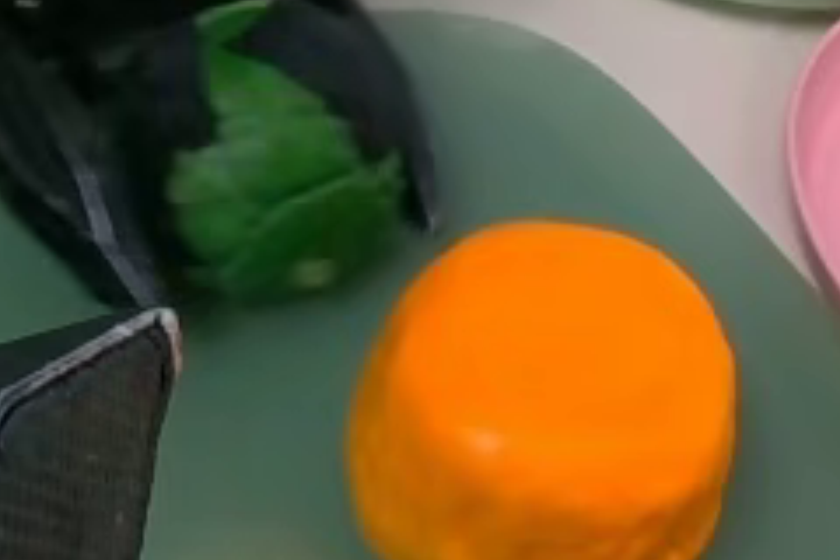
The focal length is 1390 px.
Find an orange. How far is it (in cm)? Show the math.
Position in the image: (540, 414)
Edges: (360, 386), (729, 468)
Size in the image = √((729 − 360)² + (468 − 386)²) = 378 px
Actual size ≈ 6.6 cm
Distance = focal length × actual size ÷ size in the image = 1390 × 6.6 ÷ 378 = 24.3 cm
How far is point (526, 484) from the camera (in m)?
0.22
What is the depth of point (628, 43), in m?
0.39
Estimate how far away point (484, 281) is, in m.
0.25
